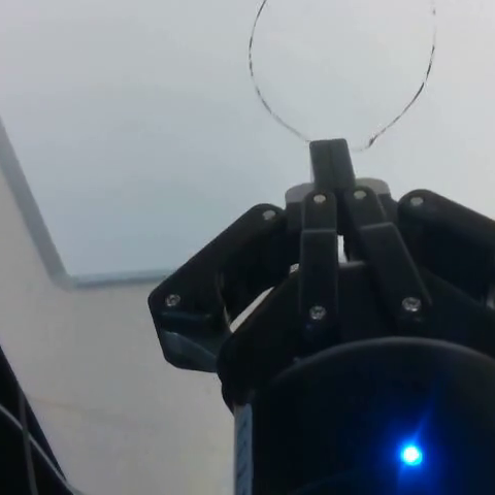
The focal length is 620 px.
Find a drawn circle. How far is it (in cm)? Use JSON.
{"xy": [341, 72], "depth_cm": 47.4}
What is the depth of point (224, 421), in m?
0.756
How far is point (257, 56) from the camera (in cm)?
47.0
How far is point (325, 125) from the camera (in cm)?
50.2
